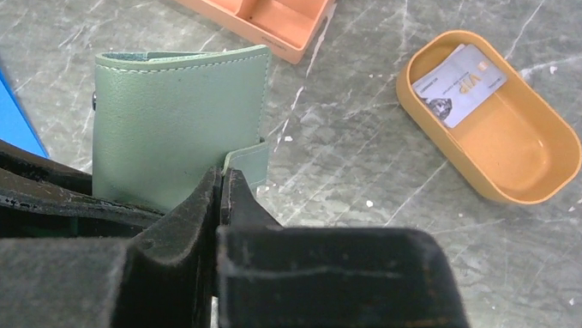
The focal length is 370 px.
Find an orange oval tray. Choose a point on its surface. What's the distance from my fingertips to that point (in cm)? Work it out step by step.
Where the fingertips would meet: at (227, 180), depth ~ 14.9 cm
Orange oval tray: at (536, 186), depth ~ 38.7 cm
Ahead = object depth - fingertip depth = 38.7 - 14.9 = 23.8 cm
Right of the fingertips ~ 31.6 cm
Down from the fingertips ~ 3.8 cm
Straight-line distance = sqrt(ahead**2 + right**2 + down**2) = sqrt(23.8**2 + 31.6**2 + 3.8**2) = 39.7 cm
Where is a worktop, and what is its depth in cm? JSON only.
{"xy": [351, 143], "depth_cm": 41.8}
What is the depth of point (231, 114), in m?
0.14
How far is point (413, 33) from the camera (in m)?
0.44
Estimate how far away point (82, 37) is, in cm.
45.4
